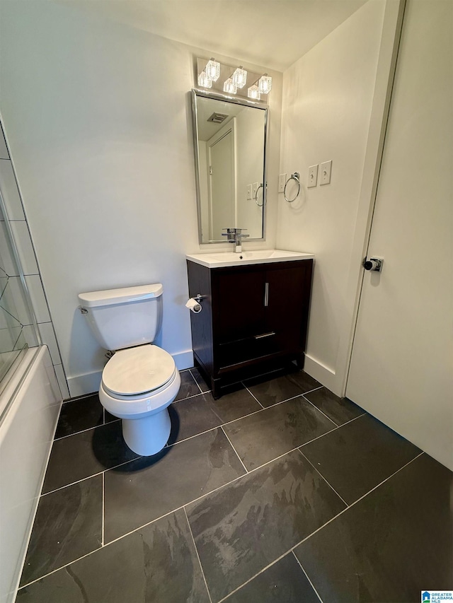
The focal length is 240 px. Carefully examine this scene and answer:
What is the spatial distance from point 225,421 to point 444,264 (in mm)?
1321

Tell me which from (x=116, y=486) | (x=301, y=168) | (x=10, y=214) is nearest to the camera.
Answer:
(x=116, y=486)

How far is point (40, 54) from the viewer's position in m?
1.17

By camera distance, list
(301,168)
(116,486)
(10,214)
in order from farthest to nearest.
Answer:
(301,168)
(10,214)
(116,486)

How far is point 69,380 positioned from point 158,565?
3.84ft

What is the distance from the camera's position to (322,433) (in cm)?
131

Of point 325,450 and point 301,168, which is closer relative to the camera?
point 325,450

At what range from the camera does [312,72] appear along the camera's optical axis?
1.44 meters

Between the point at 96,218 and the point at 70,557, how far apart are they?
1531 millimetres

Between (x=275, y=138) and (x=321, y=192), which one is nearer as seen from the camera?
(x=321, y=192)

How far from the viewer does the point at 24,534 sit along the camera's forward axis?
2.86 feet

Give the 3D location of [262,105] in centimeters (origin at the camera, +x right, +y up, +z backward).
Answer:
(25, 135, -165)

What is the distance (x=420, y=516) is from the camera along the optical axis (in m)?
0.94

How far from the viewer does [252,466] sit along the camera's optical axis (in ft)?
3.76

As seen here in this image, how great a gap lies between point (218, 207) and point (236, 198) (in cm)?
17

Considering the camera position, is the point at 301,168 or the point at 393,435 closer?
the point at 393,435

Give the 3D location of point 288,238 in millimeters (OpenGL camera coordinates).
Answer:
(474, 482, -1839)

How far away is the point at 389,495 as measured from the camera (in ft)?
3.33

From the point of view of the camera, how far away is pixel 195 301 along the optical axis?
1.56 meters

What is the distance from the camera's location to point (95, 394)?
166 cm

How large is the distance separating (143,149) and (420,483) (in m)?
2.21

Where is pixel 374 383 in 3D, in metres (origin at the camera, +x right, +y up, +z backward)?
(0.84, -0.47, -1.37)

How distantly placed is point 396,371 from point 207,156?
171 centimetres
